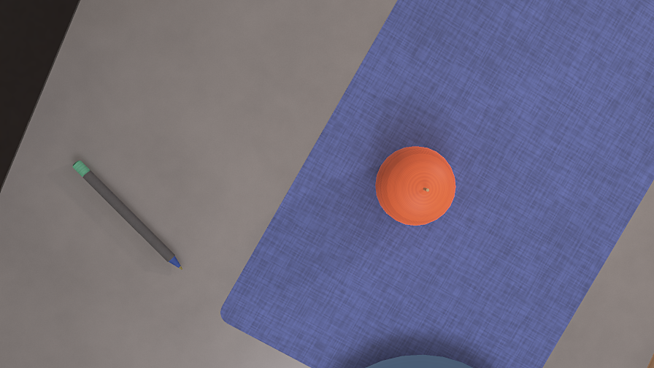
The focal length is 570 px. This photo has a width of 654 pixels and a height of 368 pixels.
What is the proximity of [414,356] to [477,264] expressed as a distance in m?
0.104

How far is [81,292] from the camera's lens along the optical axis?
509 mm

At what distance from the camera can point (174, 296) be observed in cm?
51.7

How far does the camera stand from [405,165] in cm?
46.9

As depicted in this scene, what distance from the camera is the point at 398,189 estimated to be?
0.467 meters

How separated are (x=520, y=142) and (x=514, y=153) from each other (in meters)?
0.012

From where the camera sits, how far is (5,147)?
807mm

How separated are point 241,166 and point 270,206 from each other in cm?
4.5

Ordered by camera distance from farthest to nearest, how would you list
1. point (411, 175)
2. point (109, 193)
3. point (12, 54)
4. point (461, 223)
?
point (12, 54) → point (461, 223) → point (109, 193) → point (411, 175)

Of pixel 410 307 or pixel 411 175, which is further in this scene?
pixel 410 307

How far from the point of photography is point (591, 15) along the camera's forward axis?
529 millimetres

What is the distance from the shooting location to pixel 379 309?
0.534 meters

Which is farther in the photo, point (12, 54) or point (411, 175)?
point (12, 54)

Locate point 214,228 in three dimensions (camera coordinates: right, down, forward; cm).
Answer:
(-10.1, 4.0, 51.5)

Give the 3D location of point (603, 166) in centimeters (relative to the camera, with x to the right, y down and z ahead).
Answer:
(26.1, -1.6, 54.2)

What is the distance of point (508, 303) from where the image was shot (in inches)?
21.42

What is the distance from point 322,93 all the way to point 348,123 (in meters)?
0.035
